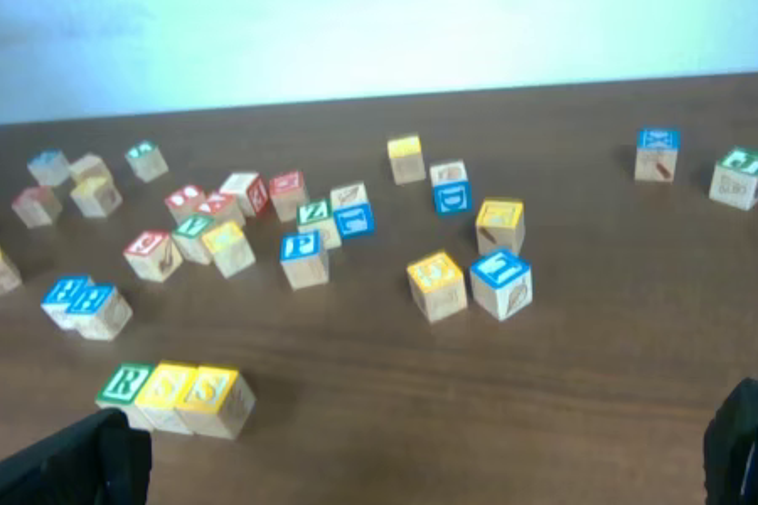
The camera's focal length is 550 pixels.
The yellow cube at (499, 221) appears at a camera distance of 40.7 centimeters.
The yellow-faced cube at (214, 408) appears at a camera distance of 32.6 centimeters.
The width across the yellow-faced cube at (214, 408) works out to 3.9 centimeters.
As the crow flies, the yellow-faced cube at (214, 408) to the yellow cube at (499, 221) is 23.2 centimeters.
